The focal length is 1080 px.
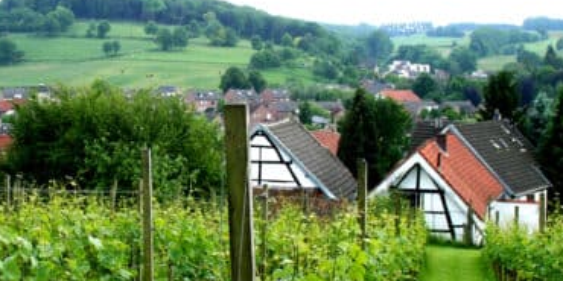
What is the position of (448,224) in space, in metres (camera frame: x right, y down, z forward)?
(5.08, 2.56, 33.69)

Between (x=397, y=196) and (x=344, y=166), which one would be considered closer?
(x=397, y=196)

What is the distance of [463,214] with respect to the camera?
33.6 meters

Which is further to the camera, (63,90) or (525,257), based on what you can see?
(63,90)

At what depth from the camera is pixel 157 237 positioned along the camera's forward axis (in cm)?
1186

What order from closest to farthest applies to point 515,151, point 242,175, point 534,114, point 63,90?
1. point 242,175
2. point 63,90
3. point 515,151
4. point 534,114

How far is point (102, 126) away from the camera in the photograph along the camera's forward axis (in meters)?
33.0

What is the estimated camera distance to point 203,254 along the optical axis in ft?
39.1

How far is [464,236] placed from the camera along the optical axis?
33355 millimetres

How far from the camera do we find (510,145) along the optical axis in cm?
4495

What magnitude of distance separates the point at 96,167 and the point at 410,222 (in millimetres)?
12858

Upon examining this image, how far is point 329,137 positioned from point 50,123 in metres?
24.4

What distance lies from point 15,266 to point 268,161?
2748cm

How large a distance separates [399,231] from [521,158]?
92.7ft

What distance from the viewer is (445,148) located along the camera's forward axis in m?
36.2

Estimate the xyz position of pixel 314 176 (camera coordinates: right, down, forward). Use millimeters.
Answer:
(1025, 1151, 34361)

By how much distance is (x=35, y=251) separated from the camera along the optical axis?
8315mm

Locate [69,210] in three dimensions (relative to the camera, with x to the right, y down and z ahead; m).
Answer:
(-2.38, 0.79, 12.02)

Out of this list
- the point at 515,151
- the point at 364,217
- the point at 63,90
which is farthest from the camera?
the point at 515,151

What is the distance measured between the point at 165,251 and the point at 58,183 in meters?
22.2

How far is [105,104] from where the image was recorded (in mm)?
33655

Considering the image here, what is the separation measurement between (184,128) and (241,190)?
1173 inches

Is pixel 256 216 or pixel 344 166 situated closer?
pixel 256 216
